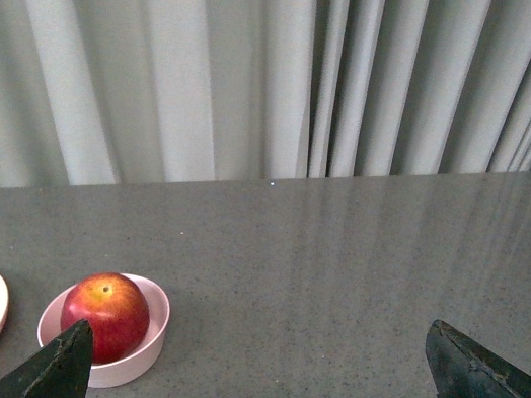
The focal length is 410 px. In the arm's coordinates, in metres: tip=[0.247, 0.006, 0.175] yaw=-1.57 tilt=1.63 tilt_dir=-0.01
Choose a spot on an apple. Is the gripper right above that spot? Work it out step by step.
Apple: at (105, 299)
Where the gripper would land: below the picture
Error right in the picture: about -0.118 m
Error up in the picture: about 0.216 m
Picture right, in the arm's axes = (cos(yaw), sin(yaw)) = (cos(-1.57), sin(-1.57)) = (0.001, -1.000)
Picture up, in the arm's axes = (-sin(yaw), cos(yaw)) = (1.000, 0.001)
Move = error right * picture right + error up * picture up = -0.118 * (0.001, -1.000) + 0.216 * (1.000, 0.001) = (0.216, 0.118) m
Target = tip + move = (0.247, 0.006) + (0.216, 0.118) = (0.463, 0.124) m
Length of the move = sqrt(0.216^2 + 0.118^2) = 0.246 m
Lined up (within 0.02 m)? 0.246 >= 0.02, so no
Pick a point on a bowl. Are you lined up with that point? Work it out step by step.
Bowl: at (117, 373)
Where the gripper would land: below the picture
Error right in the picture: about -0.110 m
Error up in the picture: about 0.185 m
Picture right, in the arm's axes = (cos(yaw), sin(yaw)) = (cos(-1.57), sin(-1.57)) = (0.001, -1.000)
Picture up, in the arm's axes = (-sin(yaw), cos(yaw)) = (1.000, 0.001)
Move = error right * picture right + error up * picture up = -0.110 * (0.001, -1.000) + 0.185 * (1.000, 0.001) = (0.185, 0.110) m
Target = tip + move = (0.247, 0.006) + (0.185, 0.110) = (0.432, 0.116) m
Length of the move = sqrt(0.185^2 + 0.110^2) = 0.215 m
Lined up (within 0.02 m)? 0.215 >= 0.02, so no
